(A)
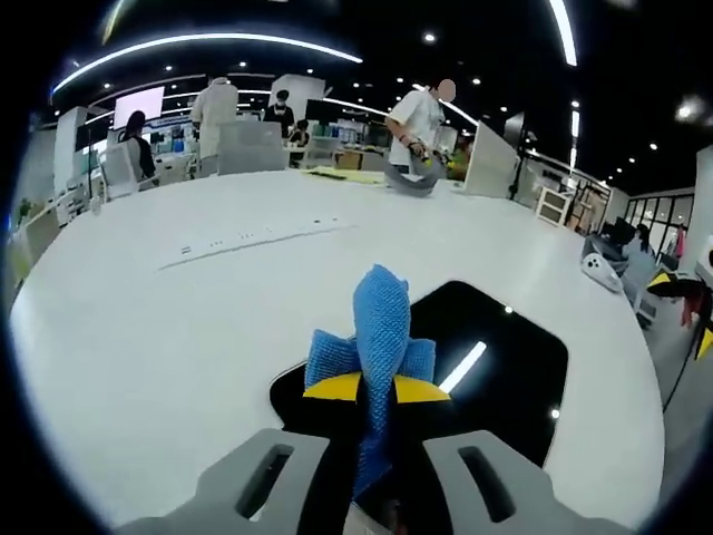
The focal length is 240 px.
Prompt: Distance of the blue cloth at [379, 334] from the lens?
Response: approx. 11.2cm

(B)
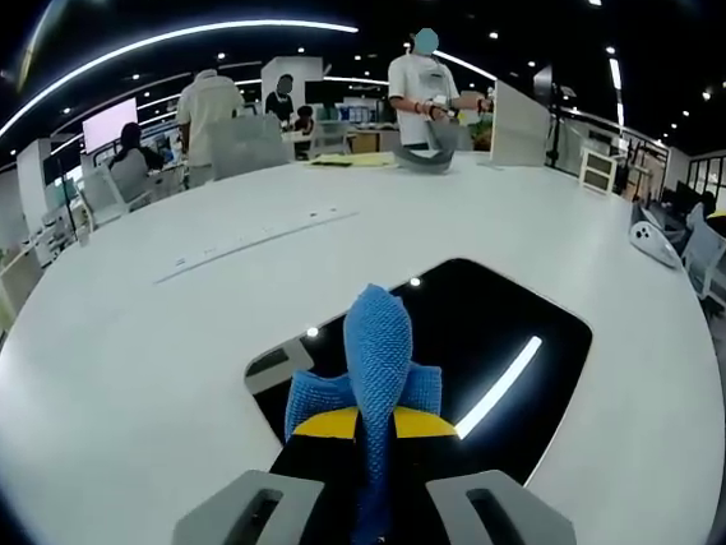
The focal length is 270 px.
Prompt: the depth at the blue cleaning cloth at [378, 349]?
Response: approx. 11.0cm

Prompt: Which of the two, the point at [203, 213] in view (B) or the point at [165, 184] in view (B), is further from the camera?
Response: the point at [165, 184] in view (B)

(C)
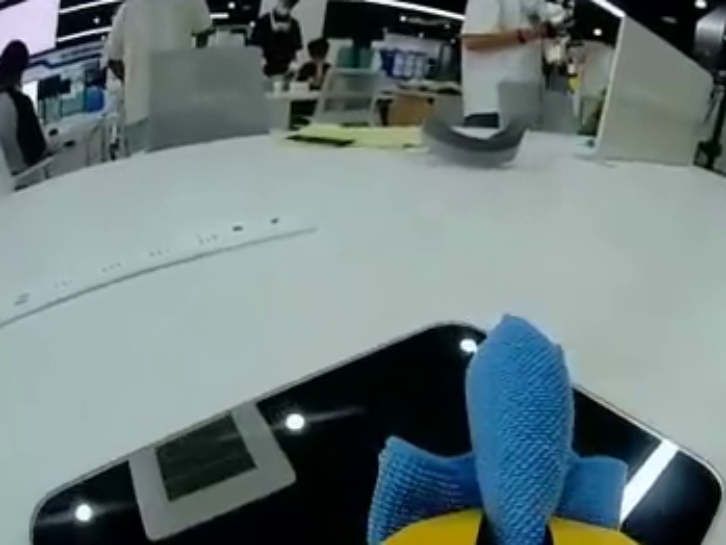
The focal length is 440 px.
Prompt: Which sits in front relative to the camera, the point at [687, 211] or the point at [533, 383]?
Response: the point at [533, 383]

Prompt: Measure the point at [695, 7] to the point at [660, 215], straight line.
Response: approx. 536.6cm

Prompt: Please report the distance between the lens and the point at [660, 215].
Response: approx. 49.4cm

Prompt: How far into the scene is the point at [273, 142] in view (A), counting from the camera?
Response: approx. 127.3cm

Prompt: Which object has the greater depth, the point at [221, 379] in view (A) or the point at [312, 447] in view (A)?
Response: the point at [221, 379] in view (A)

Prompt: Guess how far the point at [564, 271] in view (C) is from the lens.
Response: approx. 30.1cm

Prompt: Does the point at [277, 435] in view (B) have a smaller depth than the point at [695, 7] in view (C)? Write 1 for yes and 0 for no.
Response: 1

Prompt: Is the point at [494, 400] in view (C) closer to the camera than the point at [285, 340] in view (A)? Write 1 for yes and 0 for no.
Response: 1

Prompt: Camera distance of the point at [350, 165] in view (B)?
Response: approx. 76.9cm

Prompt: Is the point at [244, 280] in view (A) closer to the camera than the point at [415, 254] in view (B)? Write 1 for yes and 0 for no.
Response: 1

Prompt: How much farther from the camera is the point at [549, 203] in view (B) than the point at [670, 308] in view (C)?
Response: 26.3cm

